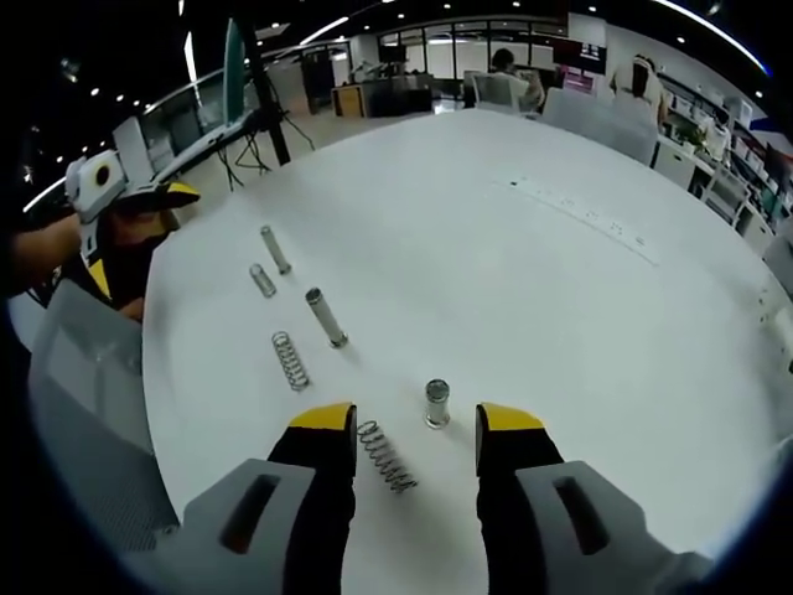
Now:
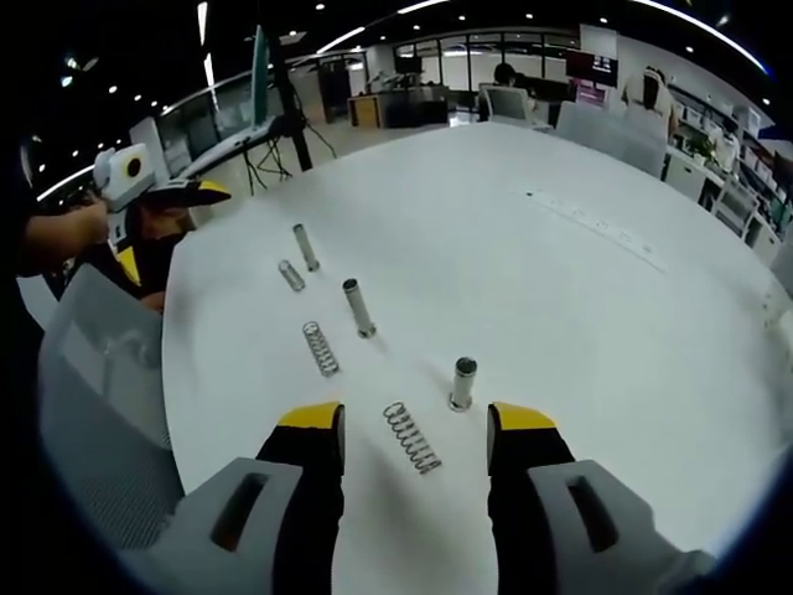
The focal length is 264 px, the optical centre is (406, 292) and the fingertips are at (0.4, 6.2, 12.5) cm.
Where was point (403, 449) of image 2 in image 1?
[378, 469]
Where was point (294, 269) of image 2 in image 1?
[265, 274]
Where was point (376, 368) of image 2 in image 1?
[348, 381]
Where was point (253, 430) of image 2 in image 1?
[230, 446]
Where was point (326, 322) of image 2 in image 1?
[296, 332]
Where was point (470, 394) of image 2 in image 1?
[446, 412]
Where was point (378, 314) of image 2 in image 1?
[350, 321]
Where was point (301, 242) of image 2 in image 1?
[270, 245]
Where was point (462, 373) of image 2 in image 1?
[433, 399]
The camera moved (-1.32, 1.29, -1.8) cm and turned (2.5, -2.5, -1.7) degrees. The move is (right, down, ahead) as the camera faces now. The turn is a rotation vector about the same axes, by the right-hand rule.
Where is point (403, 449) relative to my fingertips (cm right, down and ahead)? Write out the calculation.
Match in image 1: (378, 469)
Lens distortion: too large to triangulate
Estimated depth ≈ 15.4 cm
Right of the camera ≈ -0.2 cm
Down from the camera ≈ 10.5 cm
From the fingertips = (right, down, depth) - fingertips = (-0.2, 10.5, 15.4) - (0.4, 6.2, 12.5) = (-0.6, 4.3, 2.9) cm
Between the fingers? no
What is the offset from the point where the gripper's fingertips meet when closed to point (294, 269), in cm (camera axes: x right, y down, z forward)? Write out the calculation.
Match in image 1: (265, 274)
Lens distortion: too large to triangulate
Estimated depth ≈ 28.7 cm
Right of the camera ≈ -13.1 cm
Down from the camera ≈ -2.7 cm
From the fingertips = (right, down, depth) - fingertips = (-13.1, -2.7, 28.7) - (0.4, 6.2, 12.5) = (-13.5, -8.9, 16.2) cm
Between the fingers? no
